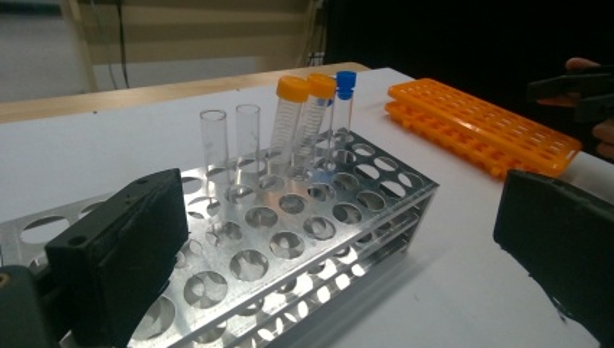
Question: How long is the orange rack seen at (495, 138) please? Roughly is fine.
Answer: 233 millimeters

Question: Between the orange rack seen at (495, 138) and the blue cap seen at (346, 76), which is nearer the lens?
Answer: the blue cap

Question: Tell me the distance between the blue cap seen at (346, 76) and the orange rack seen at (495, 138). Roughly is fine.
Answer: 249 millimeters

